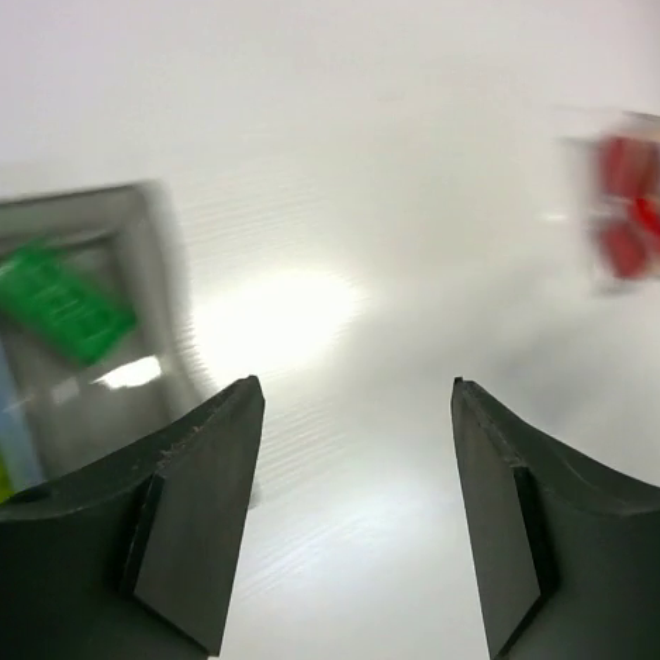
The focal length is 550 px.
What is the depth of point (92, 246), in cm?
29.1
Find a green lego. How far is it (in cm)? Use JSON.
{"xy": [31, 286], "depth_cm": 26.4}
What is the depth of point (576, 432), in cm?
49.4
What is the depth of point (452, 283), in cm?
43.4
